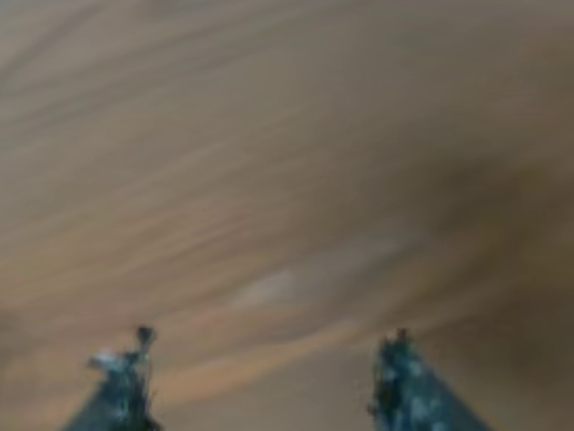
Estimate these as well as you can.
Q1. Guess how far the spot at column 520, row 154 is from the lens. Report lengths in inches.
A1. Approx. 12.7 inches

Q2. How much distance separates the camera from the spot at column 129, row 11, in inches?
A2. Approx. 17.4 inches

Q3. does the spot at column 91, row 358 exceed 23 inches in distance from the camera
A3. No

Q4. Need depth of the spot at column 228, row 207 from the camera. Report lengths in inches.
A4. Approx. 13.9 inches

